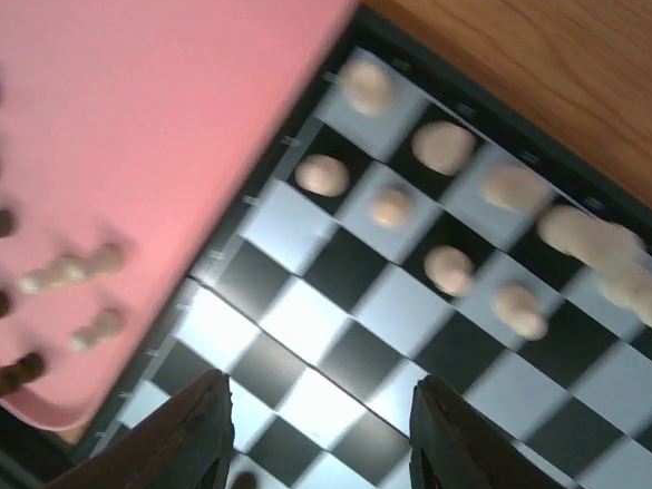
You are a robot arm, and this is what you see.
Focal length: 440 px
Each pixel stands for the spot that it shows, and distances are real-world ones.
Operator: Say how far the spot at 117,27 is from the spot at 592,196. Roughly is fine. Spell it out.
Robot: nine inches
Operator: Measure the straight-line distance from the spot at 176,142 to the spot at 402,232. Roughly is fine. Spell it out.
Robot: five inches
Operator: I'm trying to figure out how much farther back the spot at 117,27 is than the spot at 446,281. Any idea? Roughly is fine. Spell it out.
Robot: one inch
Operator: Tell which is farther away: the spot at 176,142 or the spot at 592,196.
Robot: the spot at 176,142
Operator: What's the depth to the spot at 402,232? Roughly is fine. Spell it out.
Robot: seven inches
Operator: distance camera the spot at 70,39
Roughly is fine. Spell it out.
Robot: eight inches
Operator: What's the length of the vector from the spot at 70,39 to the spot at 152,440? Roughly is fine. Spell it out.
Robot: nine inches
